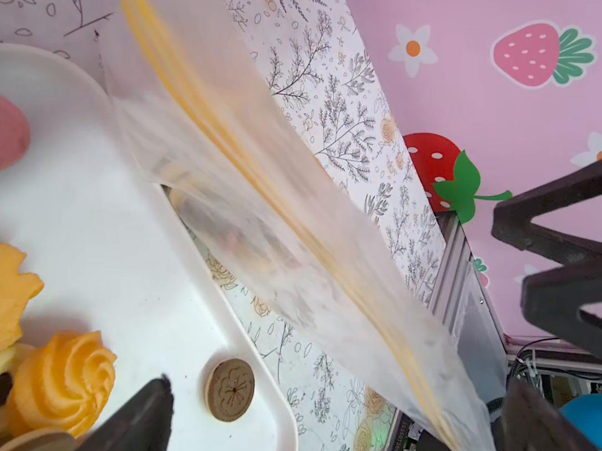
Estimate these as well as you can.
Along where the gripper points, the separation between its tips and the white tray at (93, 225) is 85 mm.
The horizontal offset in the image from the tool tip to the white tray at (93, 225) is 116 mm to the left.
